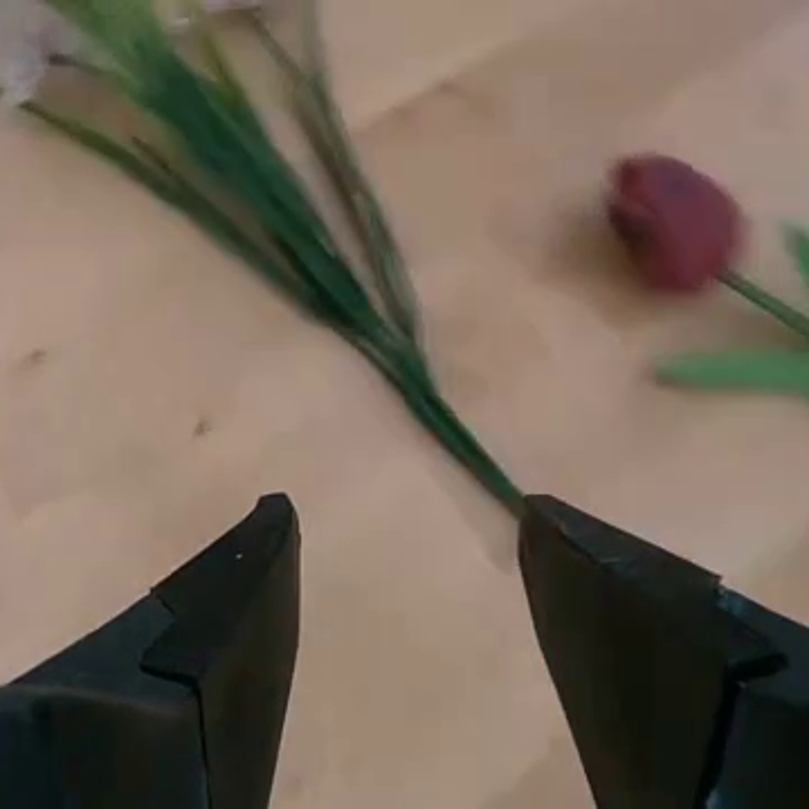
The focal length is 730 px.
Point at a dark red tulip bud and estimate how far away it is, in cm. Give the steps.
Location: (673, 219)
Opposite edges: (639, 156), (714, 282)
Apparent span = √((714 - 639)² + (282 - 156)²) = 147 px
True span ≈ 4.5 cm
Distance from the camera = focal length · true span / apparent span = 730 · 4.5 / 147 = 22.3 cm
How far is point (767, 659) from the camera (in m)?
0.060
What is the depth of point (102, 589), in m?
0.199
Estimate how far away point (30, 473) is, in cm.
20.2
